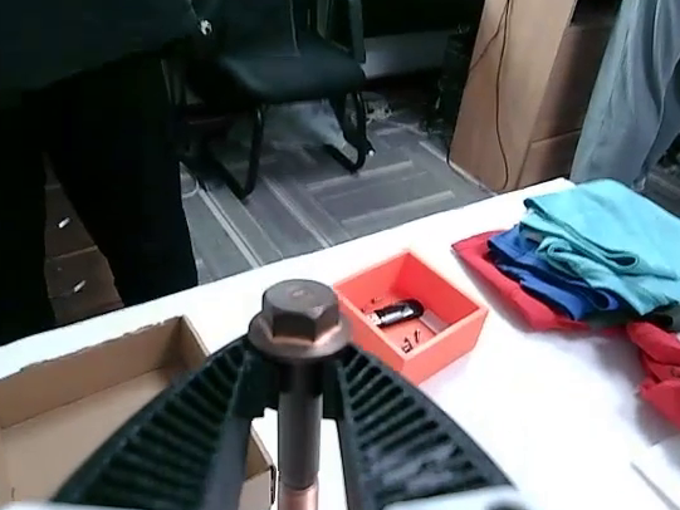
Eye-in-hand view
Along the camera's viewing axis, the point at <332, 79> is 65.1in out.
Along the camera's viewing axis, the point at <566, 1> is 60.4in out.
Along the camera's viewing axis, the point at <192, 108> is 78.5in out.
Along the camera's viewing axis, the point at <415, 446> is 3.7in out.
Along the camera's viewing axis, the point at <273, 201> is 68.1in out.
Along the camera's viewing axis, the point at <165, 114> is 31.0in out.
